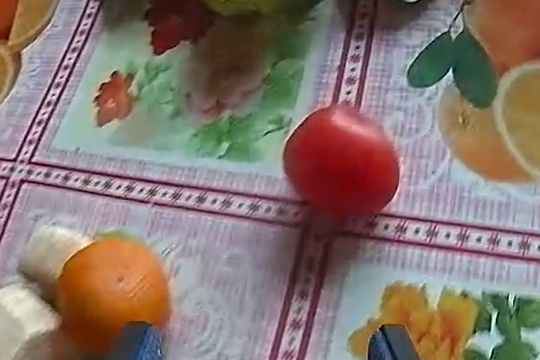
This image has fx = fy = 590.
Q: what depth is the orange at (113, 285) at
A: 16.2 cm
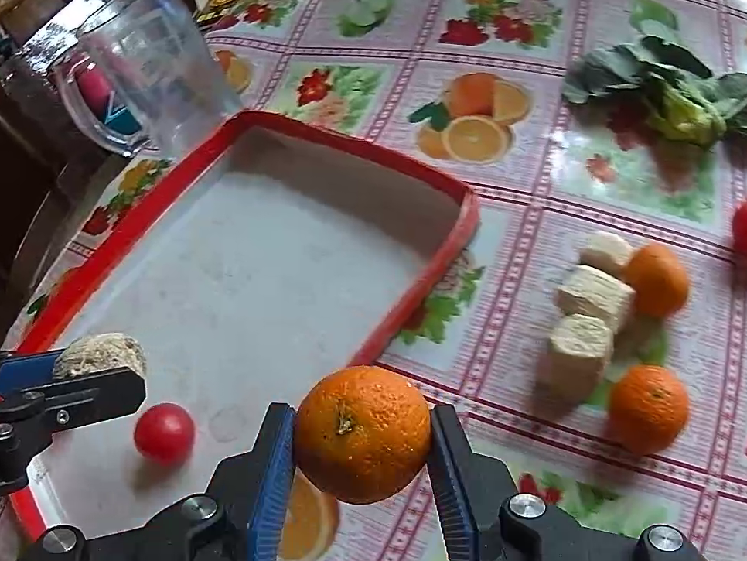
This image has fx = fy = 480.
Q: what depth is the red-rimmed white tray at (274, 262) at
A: 28.1 cm
